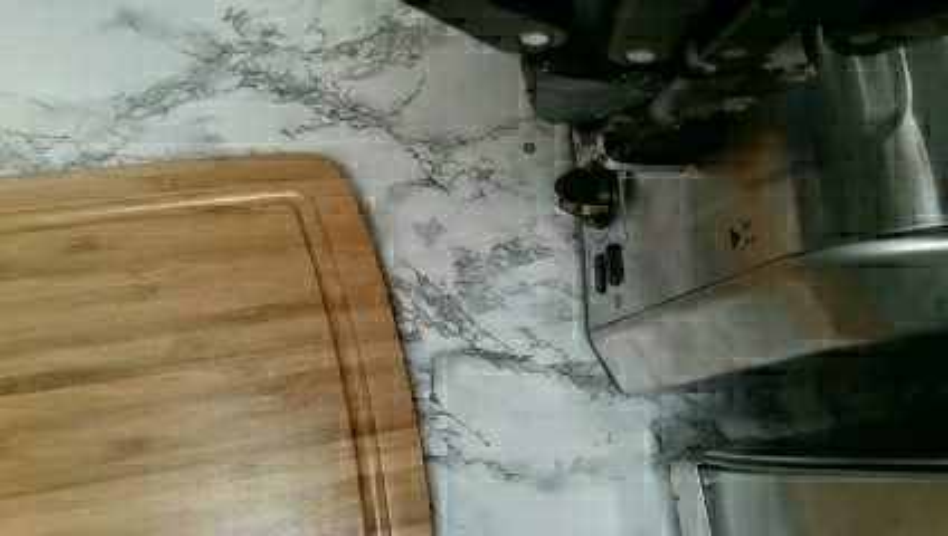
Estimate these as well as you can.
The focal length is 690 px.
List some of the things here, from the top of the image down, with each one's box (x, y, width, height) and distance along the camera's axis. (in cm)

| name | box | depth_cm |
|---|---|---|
| stainless steel toaster | [561, 38, 387, 355] | 16.5 |
| wooden cutting board | [0, 154, 432, 382] | 27.0 |

